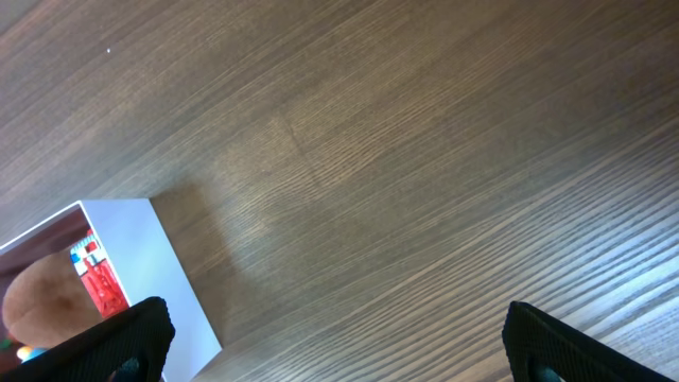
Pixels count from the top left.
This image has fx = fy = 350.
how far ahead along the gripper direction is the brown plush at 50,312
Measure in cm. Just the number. 17.0
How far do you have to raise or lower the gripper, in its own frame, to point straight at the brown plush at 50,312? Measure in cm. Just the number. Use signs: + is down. 16.7
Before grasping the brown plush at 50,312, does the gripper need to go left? yep
